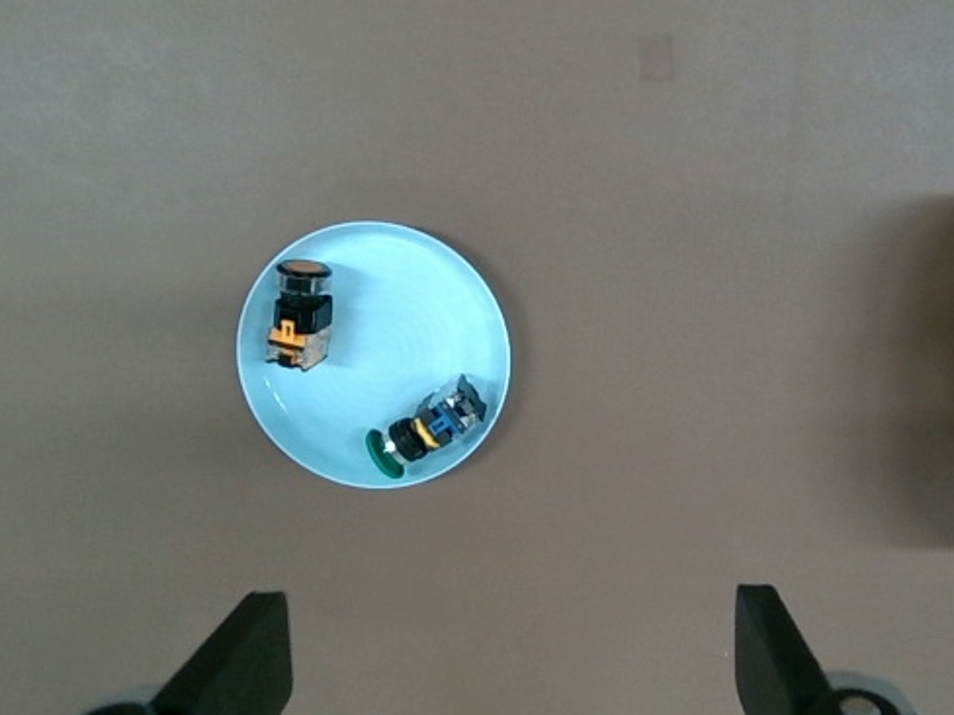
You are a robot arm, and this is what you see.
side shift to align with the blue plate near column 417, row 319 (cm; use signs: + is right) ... -9
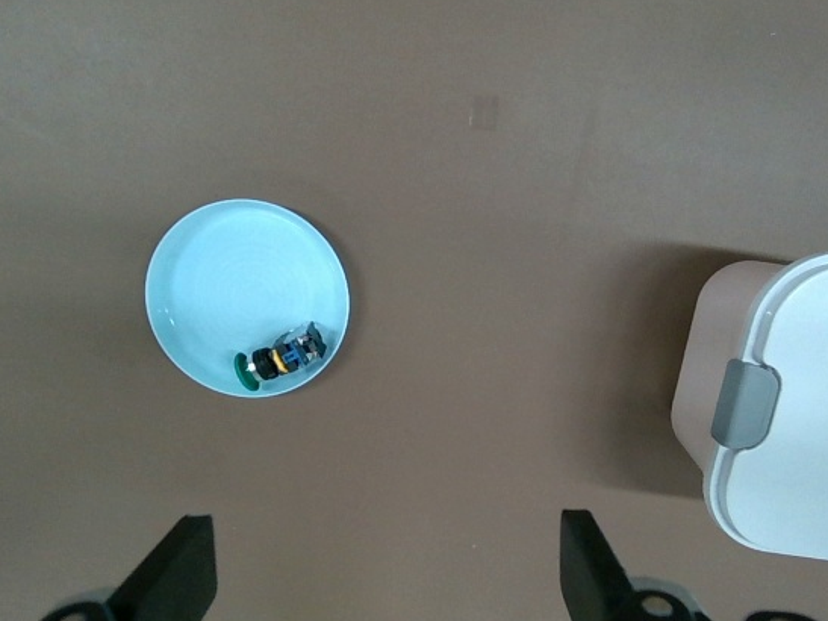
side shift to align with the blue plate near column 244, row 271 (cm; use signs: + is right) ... -16
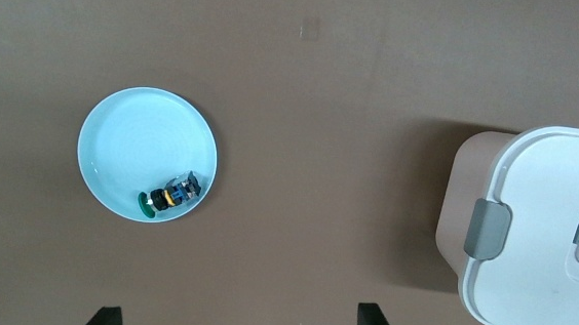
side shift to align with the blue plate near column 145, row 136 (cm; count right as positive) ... -16
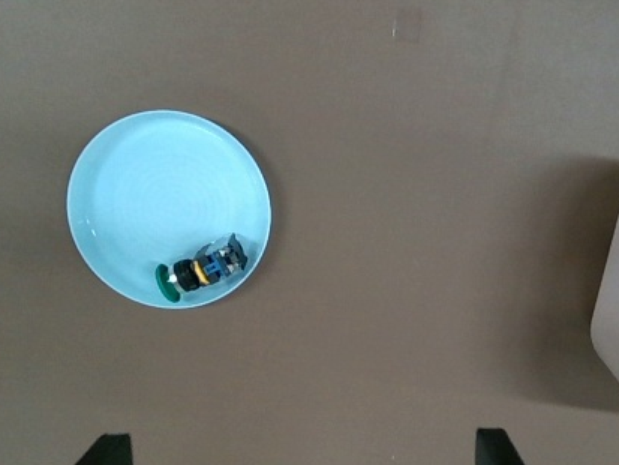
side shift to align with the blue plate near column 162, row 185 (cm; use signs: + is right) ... -16
